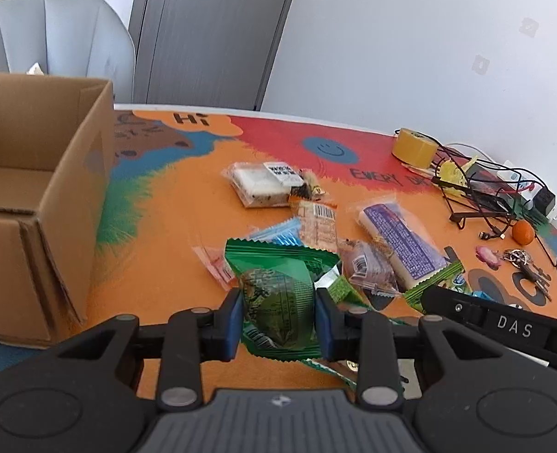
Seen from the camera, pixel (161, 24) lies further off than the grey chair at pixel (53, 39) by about 872 millimetres.
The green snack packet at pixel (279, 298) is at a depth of 138 millimetres.
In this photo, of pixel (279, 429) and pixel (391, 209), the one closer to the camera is pixel (279, 429).
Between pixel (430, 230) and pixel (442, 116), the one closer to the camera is pixel (430, 230).
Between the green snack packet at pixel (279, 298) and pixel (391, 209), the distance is 242 millimetres.
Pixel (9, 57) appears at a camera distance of 535 millimetres.
